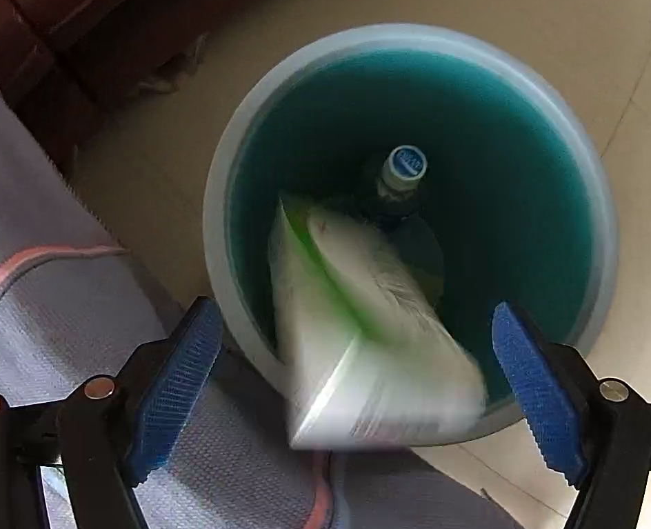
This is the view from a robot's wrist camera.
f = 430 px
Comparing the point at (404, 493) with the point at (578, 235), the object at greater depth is the point at (578, 235).
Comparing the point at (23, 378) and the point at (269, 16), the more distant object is the point at (269, 16).
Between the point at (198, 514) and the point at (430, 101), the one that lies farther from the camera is the point at (430, 101).
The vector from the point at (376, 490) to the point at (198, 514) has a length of 7.6 cm.
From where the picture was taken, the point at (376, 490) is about 16.4 cm away.
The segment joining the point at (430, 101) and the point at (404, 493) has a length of 23.9 cm.
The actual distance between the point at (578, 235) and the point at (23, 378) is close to 29.4 cm.
